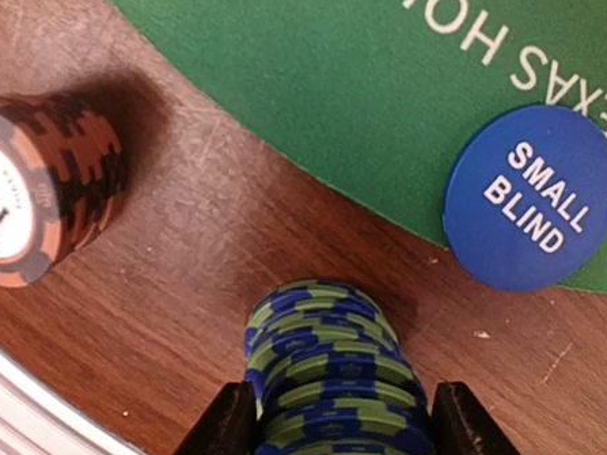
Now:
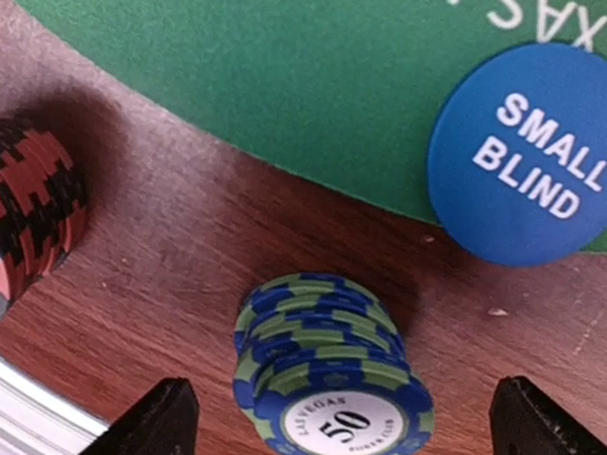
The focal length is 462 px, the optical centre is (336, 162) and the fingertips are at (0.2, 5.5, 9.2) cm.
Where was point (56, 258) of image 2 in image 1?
[92, 235]
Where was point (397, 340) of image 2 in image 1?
[397, 346]
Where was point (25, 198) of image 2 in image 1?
[85, 170]
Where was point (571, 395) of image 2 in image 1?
[534, 424]
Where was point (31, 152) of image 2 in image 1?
[90, 130]
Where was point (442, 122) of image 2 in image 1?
[463, 159]
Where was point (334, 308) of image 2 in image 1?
[348, 311]
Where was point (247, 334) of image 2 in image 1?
[263, 330]
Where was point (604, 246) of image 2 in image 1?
[578, 283]
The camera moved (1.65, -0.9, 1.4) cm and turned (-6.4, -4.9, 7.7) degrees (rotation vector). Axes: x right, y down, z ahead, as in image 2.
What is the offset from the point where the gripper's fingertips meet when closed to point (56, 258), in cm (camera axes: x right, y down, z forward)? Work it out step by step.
In image 1: (92, 235)
Lens distortion: too large to triangulate
Depth by eye ≈ 9.0 cm
Right of the camera ≈ -6.4 cm
Down from the camera ≈ 2.2 cm
From the fingertips = (right, down, depth) - fingertips = (-6.4, 2.2, 9.0) - (0.2, 5.5, 9.2) = (-6.6, -3.3, -0.2) cm
Between the fingers? no
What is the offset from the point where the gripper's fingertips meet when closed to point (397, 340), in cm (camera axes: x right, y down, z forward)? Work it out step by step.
In image 1: (397, 346)
Lens distortion: significant, but it mostly cancels in the depth
Without the rotation = (397, 346) rotated by (6.4, 4.9, -7.7) degrees = (455, 279)
Disparity in y = 279 - 340 = -61 px
Pixels from centre = 279 - 162 = 117 px
Depth = (focal length · move down - pixels from centre · move ahead) / disparity = (462 · (-0.9) - 117 · 1.4) / (-61) = (-415.8 - 163.8) / (-61) = -579.6 / (-61) = 9.5 cm
Right of the camera ≈ 1.3 cm
Down from the camera ≈ 3.9 cm
From the fingertips = (right, down, depth) - fingertips = (1.3, 3.9, 9.5) - (0.2, 5.5, 9.2) = (1.1, -1.6, 0.3) cm
Between the fingers? maybe
